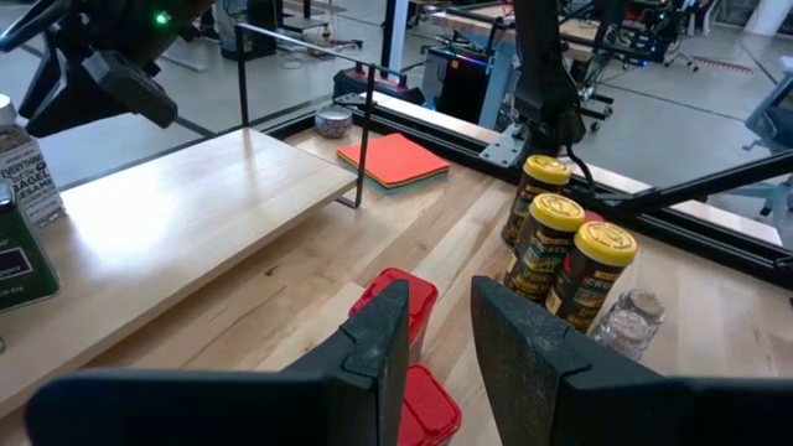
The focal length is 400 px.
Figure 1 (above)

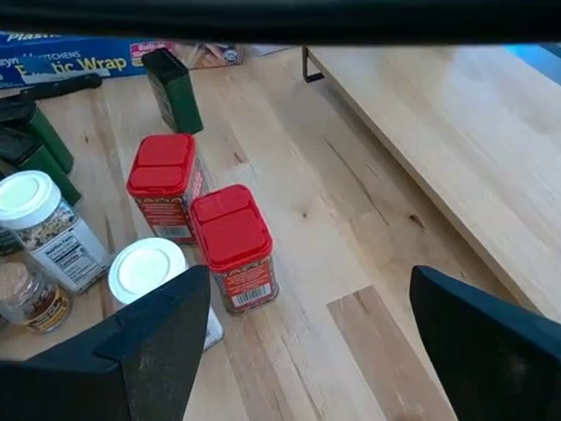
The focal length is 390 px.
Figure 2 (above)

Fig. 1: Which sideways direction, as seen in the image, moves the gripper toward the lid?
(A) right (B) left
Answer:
A
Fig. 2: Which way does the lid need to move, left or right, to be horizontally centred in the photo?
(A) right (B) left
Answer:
A
